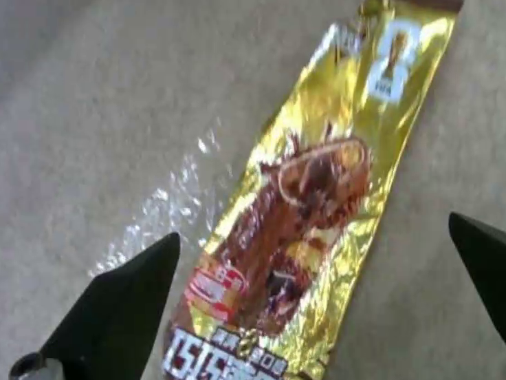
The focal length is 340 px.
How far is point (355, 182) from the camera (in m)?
0.154
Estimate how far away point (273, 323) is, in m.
0.151
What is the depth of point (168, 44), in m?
0.215
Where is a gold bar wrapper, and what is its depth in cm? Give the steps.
Pixel: (251, 333)
Opposite edges: (238, 188), (371, 239)
Size in pixels = sqrt((371 - 238)^2 + (239 - 188)^2) = 142 px
True size: about 6.5 cm
Depth = focal length * true size / size in pixels = 340 * 6.5 / 142 = 15.6 cm
